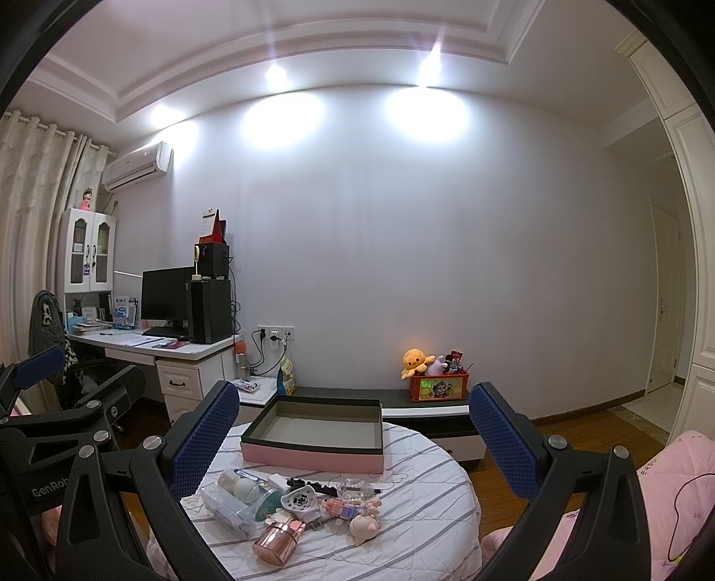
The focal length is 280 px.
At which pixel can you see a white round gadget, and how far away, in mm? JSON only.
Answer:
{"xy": [302, 501], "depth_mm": 334}

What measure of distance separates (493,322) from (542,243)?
68.2 cm

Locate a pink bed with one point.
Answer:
(662,483)

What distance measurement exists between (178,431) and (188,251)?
200.5 cm

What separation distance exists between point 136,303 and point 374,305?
188.9 cm

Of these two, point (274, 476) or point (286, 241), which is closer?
point (274, 476)

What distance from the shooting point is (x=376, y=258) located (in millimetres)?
1610

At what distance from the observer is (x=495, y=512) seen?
0.883 metres

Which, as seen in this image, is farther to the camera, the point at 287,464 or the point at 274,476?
the point at 287,464

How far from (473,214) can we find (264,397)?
1651 mm

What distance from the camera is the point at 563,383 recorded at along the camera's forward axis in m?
1.567

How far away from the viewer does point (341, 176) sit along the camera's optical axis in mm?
1598

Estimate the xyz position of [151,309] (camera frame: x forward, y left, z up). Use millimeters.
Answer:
(1564, 1408, -25)

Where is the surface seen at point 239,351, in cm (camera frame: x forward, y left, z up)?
(156.1, 68.3, -27.7)

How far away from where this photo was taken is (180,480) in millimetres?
62

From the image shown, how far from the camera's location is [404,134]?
61.30 inches

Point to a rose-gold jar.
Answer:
[279, 539]

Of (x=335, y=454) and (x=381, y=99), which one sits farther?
(x=381, y=99)

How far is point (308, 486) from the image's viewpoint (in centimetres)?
33.8

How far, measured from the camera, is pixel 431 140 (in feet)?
5.076
